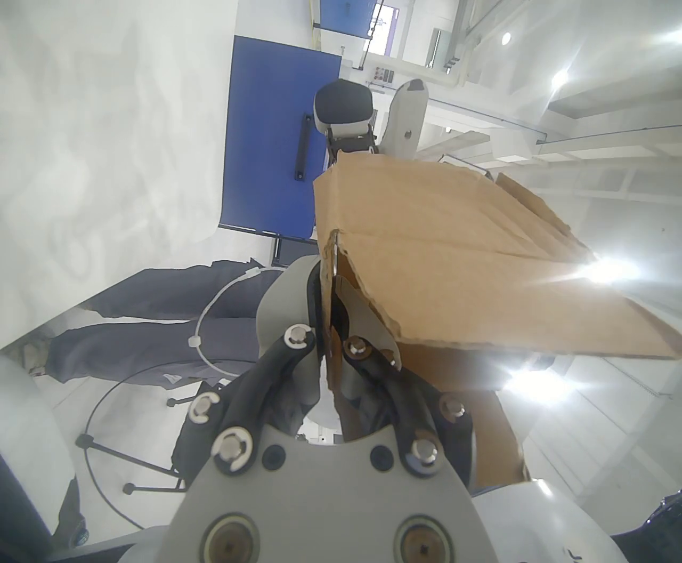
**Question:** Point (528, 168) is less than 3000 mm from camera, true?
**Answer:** No.

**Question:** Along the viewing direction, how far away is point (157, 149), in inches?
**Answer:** About 11.4 in.

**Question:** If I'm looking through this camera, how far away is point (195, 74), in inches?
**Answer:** About 13.1 in.

